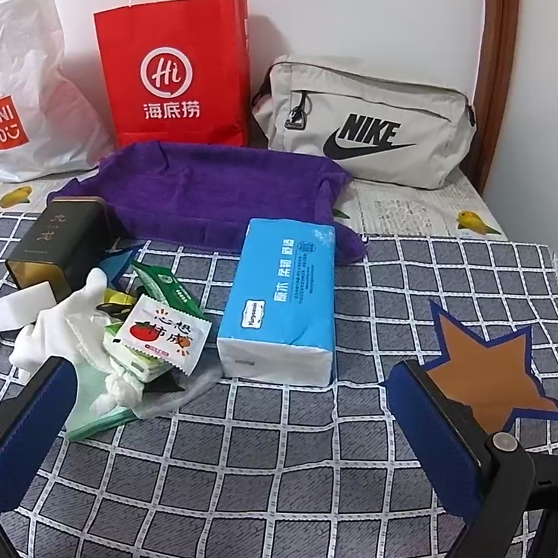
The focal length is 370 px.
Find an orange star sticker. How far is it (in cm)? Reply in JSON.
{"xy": [493, 378], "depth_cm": 26.9}
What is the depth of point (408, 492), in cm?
20.3
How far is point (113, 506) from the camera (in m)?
0.213
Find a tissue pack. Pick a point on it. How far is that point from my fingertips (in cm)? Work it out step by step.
Where the fingertips would meet: at (235, 356), depth ~ 12.9 cm
Tissue pack: at (276, 332), depth ~ 26.7 cm
Forward = object depth - fingertip depth = 26.7 - 12.9 = 13.8 cm
Right of the fingertips ~ 3.1 cm
Down from the fingertips ~ 2.1 cm
Straight-line distance = sqrt(forward**2 + right**2 + down**2) = sqrt(13.8**2 + 3.1**2 + 2.1**2) = 14.3 cm
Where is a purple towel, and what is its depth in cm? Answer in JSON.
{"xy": [180, 194], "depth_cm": 51.8}
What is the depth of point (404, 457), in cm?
22.0
